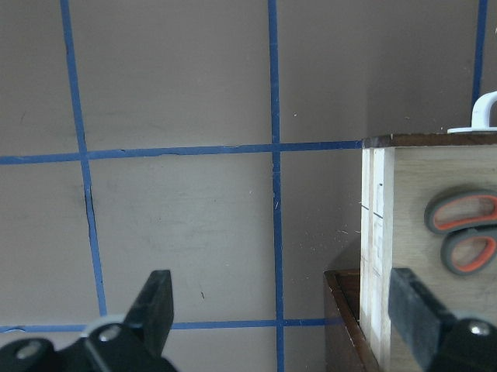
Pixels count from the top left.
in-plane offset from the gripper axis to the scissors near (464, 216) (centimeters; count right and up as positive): [18, -3]
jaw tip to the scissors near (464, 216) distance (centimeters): 25
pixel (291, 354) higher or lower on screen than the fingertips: lower
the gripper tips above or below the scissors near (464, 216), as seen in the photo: below
